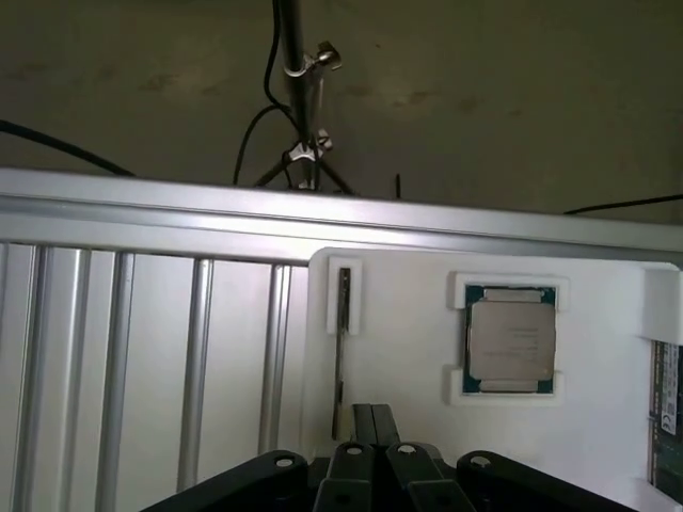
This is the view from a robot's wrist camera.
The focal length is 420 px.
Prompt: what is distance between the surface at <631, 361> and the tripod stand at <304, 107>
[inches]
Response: 15.9 in

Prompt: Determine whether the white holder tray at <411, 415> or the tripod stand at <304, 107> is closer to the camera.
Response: The white holder tray

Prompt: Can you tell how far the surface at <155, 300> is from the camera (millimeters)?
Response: 213 mm

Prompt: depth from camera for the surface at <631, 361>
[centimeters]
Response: 21.8 cm

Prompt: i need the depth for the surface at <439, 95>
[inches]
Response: 43.4 in

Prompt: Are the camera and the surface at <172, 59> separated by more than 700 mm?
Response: Yes

